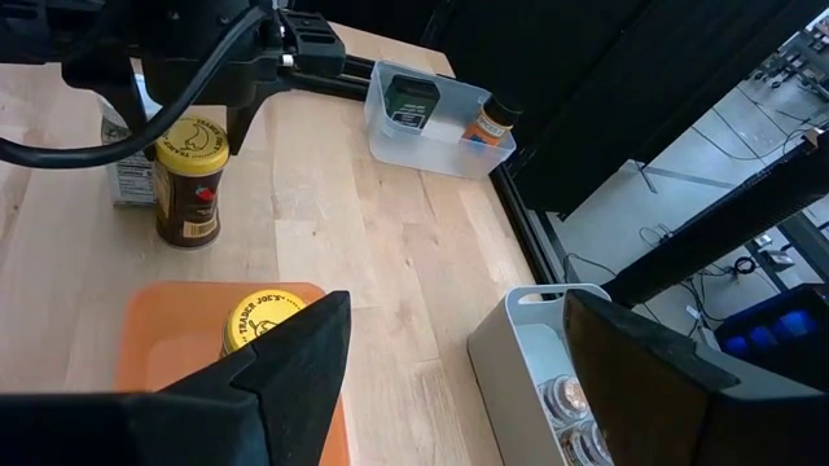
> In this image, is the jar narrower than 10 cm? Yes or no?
Yes
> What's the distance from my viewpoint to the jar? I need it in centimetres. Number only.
29.3
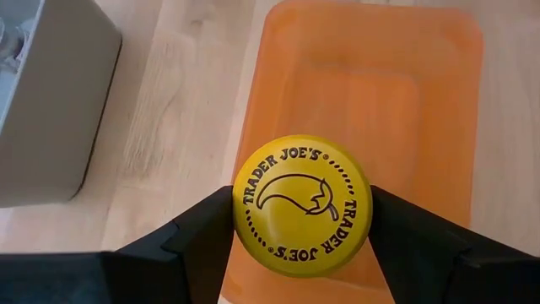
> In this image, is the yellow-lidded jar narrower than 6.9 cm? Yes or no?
Yes
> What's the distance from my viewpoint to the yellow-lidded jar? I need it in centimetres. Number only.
8.9
